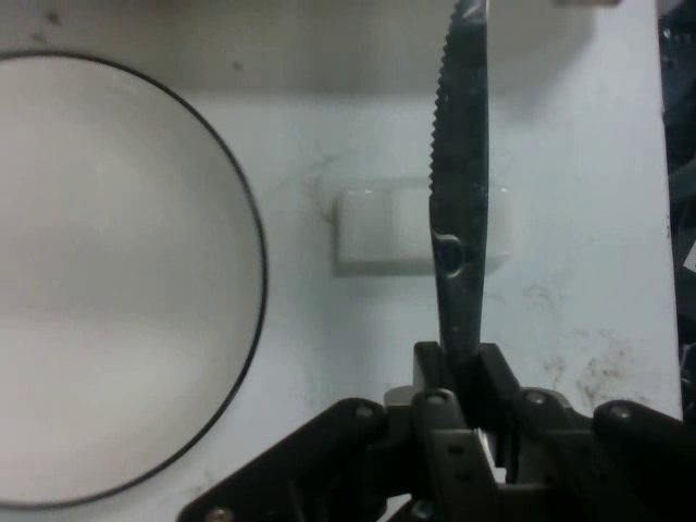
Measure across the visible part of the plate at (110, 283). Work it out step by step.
Actual size ≈ 16.1 cm
Edges: (133, 72), (133, 485)
Size in the image = 485 - 72 = 413 px
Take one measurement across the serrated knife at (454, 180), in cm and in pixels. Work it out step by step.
Actual size ≈ 1.4 cm
Edges: (431, 180), (488, 180)
Size in the image = 488 - 431 = 57 px
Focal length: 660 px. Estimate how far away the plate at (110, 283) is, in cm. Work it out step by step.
Distance = focal length * actual size / size in the image = 660 * 16.1 / 413 = 25.7 cm
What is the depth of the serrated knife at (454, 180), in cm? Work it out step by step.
Distance = focal length * actual size / size in the image = 660 * 1.4 / 57 = 16.2 cm
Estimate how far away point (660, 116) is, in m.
0.284
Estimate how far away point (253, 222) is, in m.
0.265
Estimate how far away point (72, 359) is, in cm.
27.1
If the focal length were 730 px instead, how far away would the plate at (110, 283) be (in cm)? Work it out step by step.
Distance = focal length * actual size / size in the image = 730 * 16.1 / 413 = 28.5 cm
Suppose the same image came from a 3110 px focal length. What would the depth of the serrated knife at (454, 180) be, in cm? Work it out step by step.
Distance = focal length * actual size / size in the image = 3110 * 1.4 / 57 = 76.4 cm
